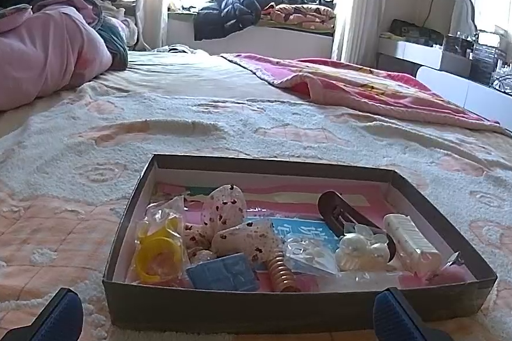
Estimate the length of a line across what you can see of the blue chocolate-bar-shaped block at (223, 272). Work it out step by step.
Actual size ~ 4.7 cm
Edges: (186, 272), (255, 272)
Apparent size = 255 - 186 = 69 px
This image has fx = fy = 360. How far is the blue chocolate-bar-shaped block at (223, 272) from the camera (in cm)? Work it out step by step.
Depth = focal length * actual size / apparent size = 360 * 4.7 / 69 = 24.5 cm
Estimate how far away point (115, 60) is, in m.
1.160
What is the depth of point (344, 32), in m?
2.627
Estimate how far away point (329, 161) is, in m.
0.539
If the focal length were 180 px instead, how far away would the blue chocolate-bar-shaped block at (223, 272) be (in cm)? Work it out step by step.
Depth = focal length * actual size / apparent size = 180 * 4.7 / 69 = 12.3 cm
